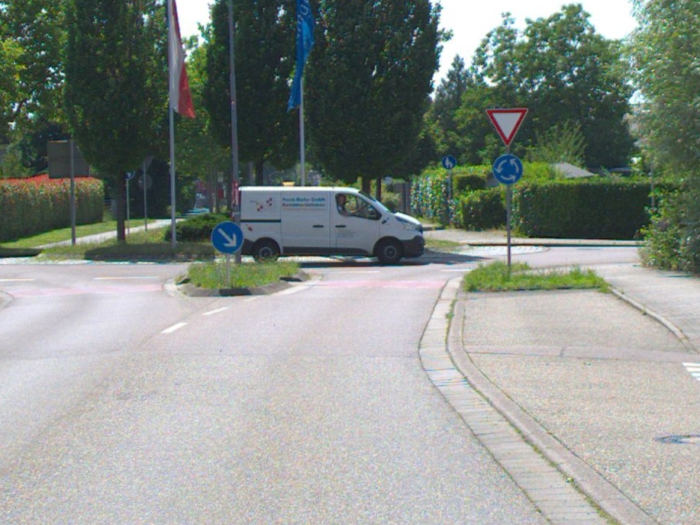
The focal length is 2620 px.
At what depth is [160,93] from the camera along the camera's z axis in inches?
2874

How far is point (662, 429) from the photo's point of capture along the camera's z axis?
1807 cm

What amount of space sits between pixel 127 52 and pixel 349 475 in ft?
193

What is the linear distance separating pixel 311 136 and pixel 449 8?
8.53m

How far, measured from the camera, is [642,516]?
12896 mm

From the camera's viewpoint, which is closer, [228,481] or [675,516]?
[675,516]

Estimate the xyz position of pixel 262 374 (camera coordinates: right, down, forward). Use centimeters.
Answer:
(-78, 100, 2354)

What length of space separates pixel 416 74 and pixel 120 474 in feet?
188

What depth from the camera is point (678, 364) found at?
25696 mm

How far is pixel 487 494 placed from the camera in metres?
14.0

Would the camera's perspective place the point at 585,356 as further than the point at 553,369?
Yes

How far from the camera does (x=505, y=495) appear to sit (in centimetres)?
1411

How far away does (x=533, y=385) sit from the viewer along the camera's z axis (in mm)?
21885

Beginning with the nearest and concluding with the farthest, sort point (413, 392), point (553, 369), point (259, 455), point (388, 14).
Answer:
1. point (259, 455)
2. point (413, 392)
3. point (553, 369)
4. point (388, 14)

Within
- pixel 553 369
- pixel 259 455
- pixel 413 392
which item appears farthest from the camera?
pixel 553 369

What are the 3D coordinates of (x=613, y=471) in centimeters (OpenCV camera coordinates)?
(151, 119, 1504)

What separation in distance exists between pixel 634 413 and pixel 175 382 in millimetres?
4848

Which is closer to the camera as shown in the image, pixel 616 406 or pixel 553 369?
pixel 616 406

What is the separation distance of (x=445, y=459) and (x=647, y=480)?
1.81 m

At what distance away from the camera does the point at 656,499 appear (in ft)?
44.7

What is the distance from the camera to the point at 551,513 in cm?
1316

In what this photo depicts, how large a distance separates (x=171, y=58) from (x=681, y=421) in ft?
188

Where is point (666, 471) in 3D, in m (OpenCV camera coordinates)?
(1.81, 1.19, 14.99)
